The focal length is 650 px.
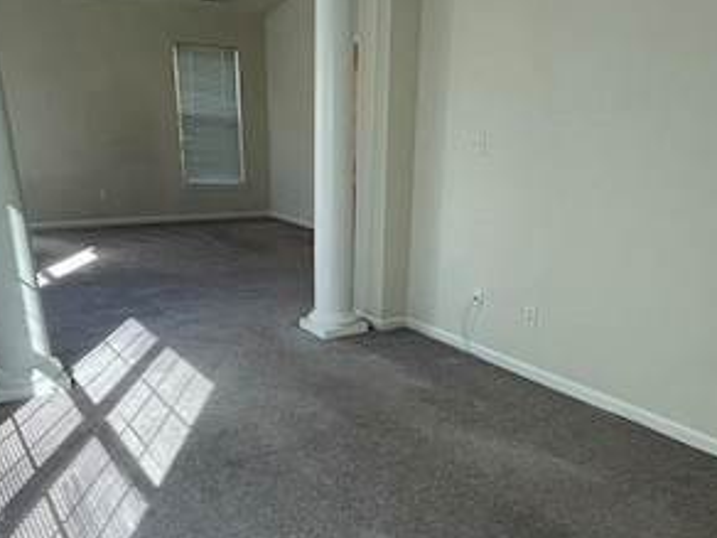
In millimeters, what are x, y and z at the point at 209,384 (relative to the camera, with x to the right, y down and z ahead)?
(-750, 612, 3288)

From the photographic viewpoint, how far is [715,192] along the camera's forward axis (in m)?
2.56

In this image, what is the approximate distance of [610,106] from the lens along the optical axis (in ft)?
9.65

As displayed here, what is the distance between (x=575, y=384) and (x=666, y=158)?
116cm

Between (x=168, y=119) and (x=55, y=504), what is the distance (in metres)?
6.68

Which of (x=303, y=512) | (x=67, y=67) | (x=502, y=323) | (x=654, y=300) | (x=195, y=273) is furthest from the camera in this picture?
(x=67, y=67)

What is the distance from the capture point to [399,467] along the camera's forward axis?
2.48 metres

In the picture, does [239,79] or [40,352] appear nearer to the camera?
[40,352]

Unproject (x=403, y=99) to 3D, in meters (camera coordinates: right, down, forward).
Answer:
(0.28, -0.95, 3.97)

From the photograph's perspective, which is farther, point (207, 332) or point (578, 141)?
point (207, 332)

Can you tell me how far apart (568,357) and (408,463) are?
3.86 feet

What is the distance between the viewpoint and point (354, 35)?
12.7 ft

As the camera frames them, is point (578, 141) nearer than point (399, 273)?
Yes

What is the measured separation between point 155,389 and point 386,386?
116 centimetres

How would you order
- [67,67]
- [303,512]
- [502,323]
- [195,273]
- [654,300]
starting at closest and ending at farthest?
[303,512] < [654,300] < [502,323] < [195,273] < [67,67]

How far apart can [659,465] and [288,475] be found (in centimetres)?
152

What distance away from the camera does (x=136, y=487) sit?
233 cm

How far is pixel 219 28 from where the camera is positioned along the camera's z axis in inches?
333

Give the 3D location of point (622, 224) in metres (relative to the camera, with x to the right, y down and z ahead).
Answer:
(1.21, -0.18, 2.93)

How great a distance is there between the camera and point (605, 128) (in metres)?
2.97

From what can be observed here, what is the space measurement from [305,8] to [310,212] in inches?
87.3

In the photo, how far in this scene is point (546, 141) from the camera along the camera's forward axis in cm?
324

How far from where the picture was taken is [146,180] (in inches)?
324
